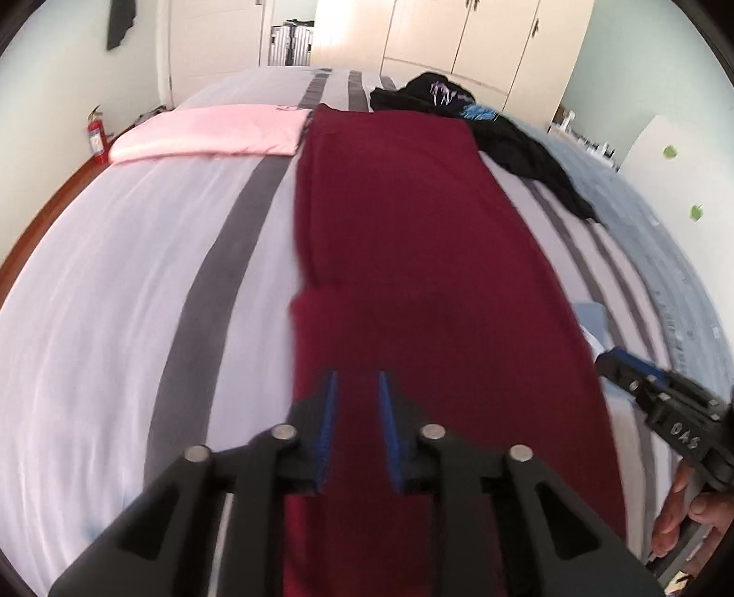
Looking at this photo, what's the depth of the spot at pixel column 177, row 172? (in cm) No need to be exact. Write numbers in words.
Twenty-seven centimetres
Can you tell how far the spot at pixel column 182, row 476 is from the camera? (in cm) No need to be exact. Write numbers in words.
Five centimetres
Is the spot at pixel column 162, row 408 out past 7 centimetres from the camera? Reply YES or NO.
YES
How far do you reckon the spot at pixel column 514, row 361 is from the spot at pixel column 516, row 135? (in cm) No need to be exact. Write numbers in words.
Forty-five centimetres
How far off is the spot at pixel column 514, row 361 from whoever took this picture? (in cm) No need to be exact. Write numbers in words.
Eighteen centimetres
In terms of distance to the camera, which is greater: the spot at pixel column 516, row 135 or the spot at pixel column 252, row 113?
The spot at pixel column 516, row 135
